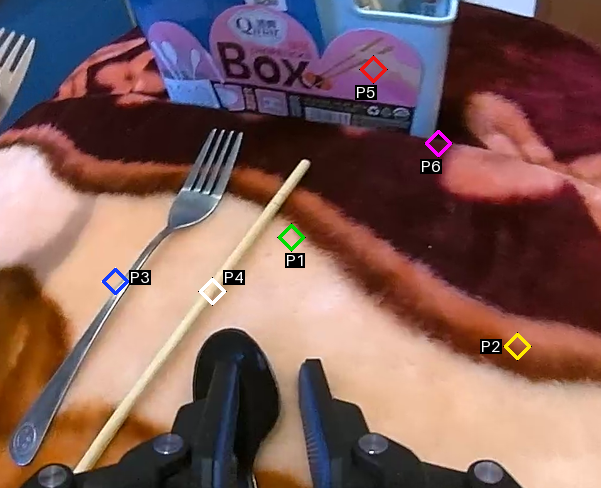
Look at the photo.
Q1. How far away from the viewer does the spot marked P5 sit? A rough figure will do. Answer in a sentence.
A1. The camera is 0.18 meters from the spot marked P5.

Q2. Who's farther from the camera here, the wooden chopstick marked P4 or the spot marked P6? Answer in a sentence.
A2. The spot marked P6 is the farther one.

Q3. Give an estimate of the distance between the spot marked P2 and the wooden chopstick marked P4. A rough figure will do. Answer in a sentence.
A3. I'd say 0.12 meters.

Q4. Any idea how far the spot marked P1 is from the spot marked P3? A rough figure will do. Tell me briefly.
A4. Looks like 0.08 meters.

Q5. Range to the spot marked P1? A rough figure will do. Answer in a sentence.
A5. I'd estimate 0.16 meters.

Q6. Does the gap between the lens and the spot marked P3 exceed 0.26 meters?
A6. No.

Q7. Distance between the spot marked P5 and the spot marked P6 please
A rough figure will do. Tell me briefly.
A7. Looks like 0.05 meters.

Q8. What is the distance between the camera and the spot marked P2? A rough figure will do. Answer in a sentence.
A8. It's 0.12 meters away.

